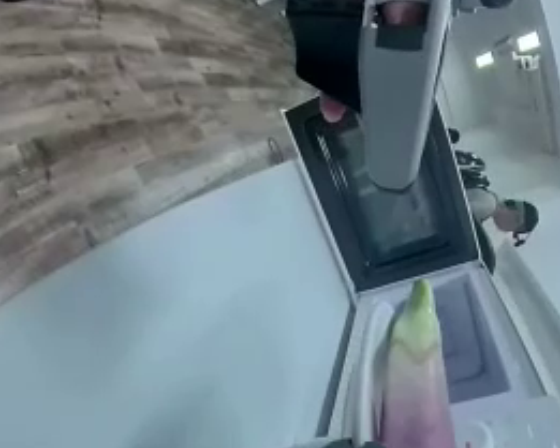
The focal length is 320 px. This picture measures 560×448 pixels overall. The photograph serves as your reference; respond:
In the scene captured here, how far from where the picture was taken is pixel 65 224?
3.204 ft

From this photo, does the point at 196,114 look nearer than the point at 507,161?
Yes

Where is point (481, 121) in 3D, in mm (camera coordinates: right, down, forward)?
(2839, -1634, 4153)

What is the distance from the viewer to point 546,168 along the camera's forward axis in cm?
271.1

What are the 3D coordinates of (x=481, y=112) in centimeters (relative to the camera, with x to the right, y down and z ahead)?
(280.2, -174.5, 410.0)

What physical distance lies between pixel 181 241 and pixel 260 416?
173mm

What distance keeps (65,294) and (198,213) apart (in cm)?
14.9

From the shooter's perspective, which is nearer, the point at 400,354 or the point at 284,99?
the point at 400,354

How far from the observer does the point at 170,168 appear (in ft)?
4.88

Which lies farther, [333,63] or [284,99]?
[284,99]

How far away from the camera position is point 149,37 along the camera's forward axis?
160.0 cm

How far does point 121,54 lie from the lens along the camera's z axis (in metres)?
1.40

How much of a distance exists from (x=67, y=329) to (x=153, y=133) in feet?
4.71

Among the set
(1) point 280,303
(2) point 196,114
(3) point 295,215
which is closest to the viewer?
(1) point 280,303

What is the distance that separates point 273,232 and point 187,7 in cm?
221.7

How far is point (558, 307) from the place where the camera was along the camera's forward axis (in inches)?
51.53

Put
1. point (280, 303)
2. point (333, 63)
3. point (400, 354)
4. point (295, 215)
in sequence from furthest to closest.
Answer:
point (295, 215)
point (280, 303)
point (333, 63)
point (400, 354)

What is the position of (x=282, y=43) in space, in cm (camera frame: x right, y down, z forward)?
(-4.3, -203.6, 360.6)

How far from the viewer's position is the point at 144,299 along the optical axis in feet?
0.73

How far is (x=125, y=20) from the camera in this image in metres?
1.47

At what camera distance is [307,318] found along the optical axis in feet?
1.39

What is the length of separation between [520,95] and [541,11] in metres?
2.54

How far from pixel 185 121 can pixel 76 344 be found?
5.487 feet
